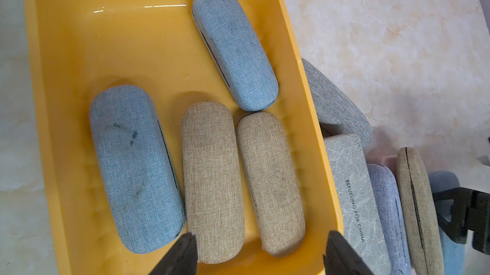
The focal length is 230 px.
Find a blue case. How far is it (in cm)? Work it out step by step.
Position in the image: (231, 40)
Edge pixels: (213, 59), (257, 37)
Span in the image = sqrt((257 - 213)^2 + (59 - 37)^2) = 49 px
Actual span ≈ 6.0 cm
Depth = focal length * actual span / span in the image = 230 * 6.0 / 49 = 28.2 cm
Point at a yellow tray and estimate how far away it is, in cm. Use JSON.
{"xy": [112, 31], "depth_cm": 26.8}
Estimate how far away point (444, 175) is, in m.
0.350
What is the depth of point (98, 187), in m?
0.227
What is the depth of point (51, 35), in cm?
20.5
